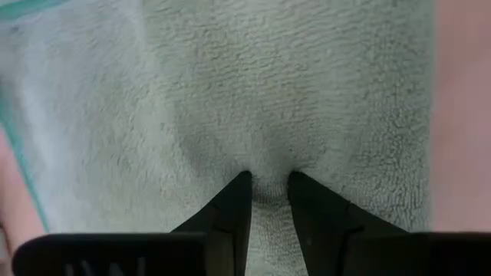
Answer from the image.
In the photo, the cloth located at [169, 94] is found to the left of the gripper.
